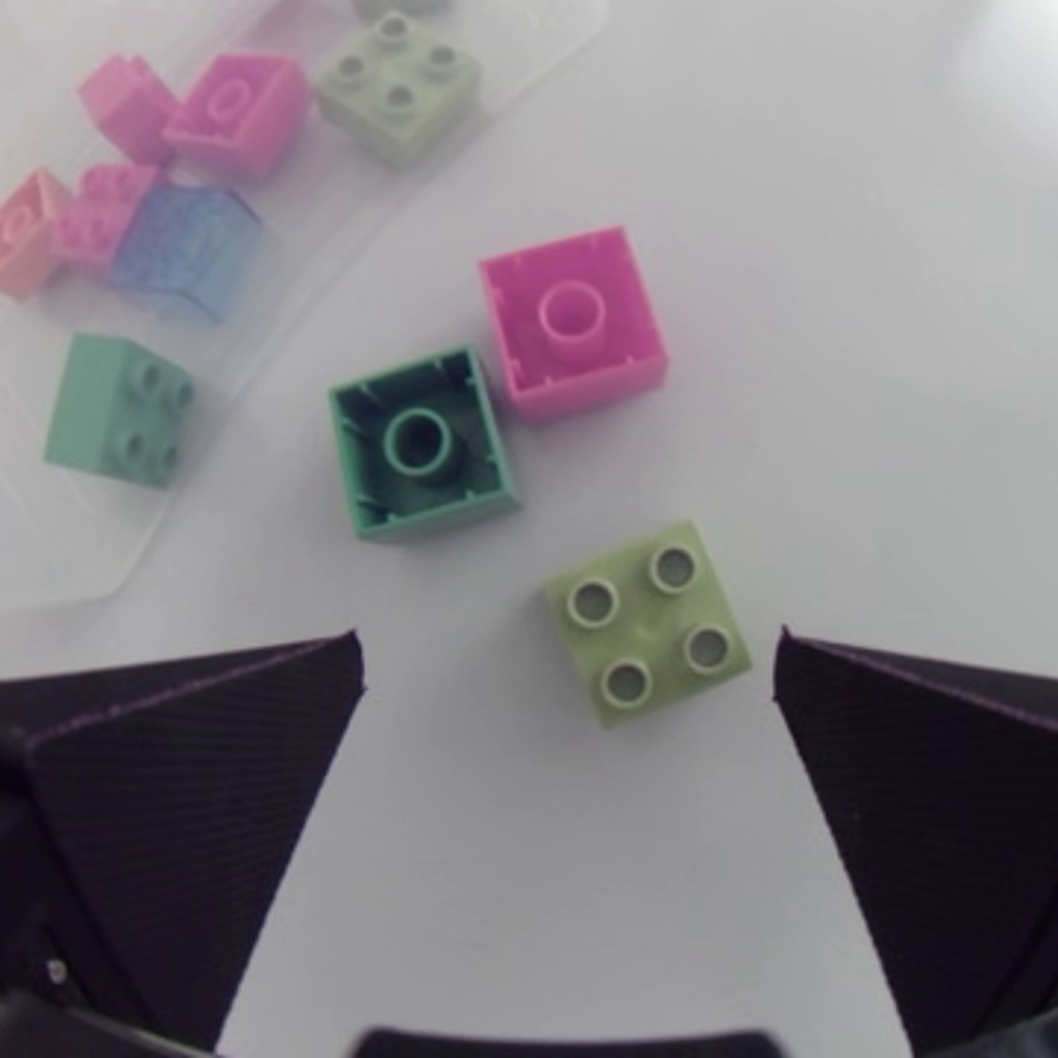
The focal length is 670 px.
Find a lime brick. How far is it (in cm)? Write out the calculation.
Pixel: (653, 615)
Endpoints: (570, 659), (724, 591)
Span in the image = √((724 - 570)² + (659 - 591)²) = 168 px
Physical span ≈ 3.1 cm
Depth = focal length × physical span / span in the image = 670 × 3.1 / 168 = 12.4 cm
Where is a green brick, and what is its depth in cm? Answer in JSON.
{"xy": [424, 445], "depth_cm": 13.4}
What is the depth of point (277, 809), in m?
0.074
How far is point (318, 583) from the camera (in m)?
0.145
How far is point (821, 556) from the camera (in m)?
0.138
